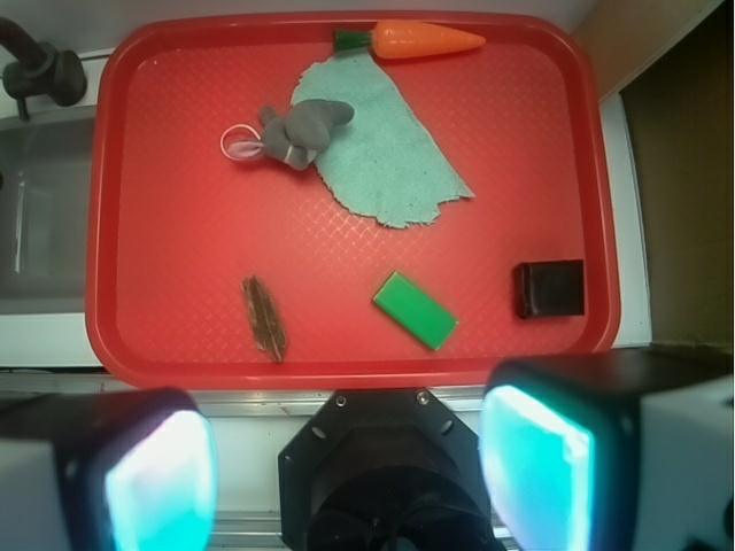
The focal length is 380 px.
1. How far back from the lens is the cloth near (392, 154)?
29.9 centimeters.
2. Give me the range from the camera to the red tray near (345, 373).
27.6 centimeters.
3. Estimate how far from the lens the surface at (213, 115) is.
30.3 centimeters.
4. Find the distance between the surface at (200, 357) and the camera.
28.4 centimeters.
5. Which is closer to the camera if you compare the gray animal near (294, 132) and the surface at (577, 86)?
The gray animal near (294, 132).
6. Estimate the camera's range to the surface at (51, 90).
29.0 centimeters.
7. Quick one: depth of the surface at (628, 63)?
26.7 centimeters.
